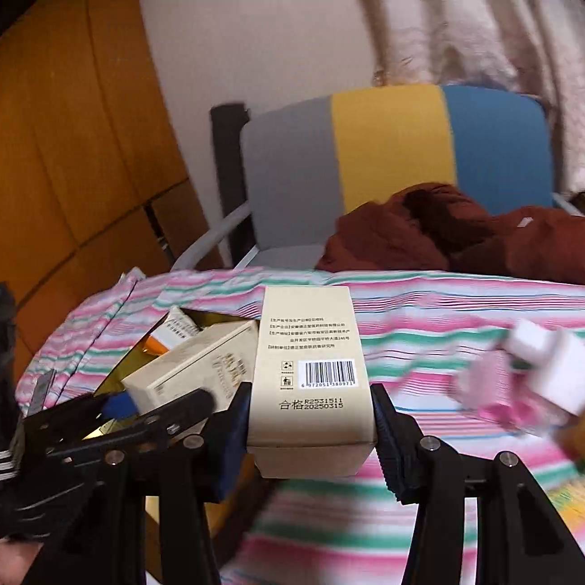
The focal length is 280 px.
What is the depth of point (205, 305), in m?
0.460
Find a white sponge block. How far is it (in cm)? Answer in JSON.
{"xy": [530, 342], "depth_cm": 23.0}
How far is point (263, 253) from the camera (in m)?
1.057
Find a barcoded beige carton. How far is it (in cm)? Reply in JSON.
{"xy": [310, 411], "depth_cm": 10.3}
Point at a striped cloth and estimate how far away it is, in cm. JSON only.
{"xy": [423, 323], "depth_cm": 32.0}
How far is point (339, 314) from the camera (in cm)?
14.0
